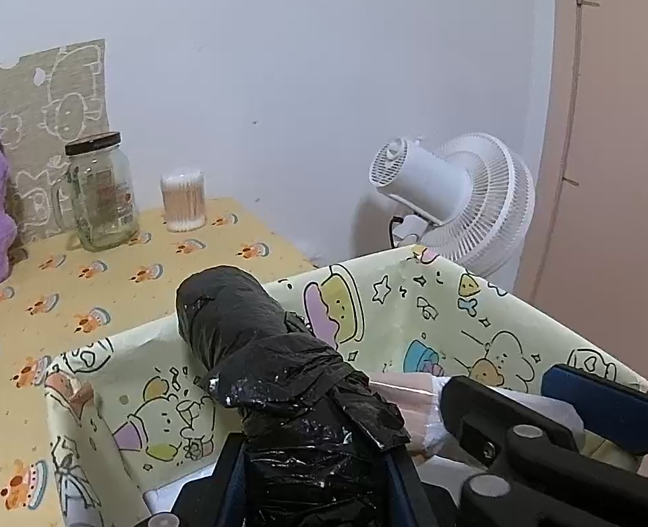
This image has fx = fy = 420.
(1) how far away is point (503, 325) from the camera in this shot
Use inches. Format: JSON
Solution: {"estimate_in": 7.1}
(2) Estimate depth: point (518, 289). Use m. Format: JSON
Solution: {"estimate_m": 1.187}
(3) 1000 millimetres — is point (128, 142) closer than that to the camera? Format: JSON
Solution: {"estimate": true}
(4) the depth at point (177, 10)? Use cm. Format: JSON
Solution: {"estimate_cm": 50.7}
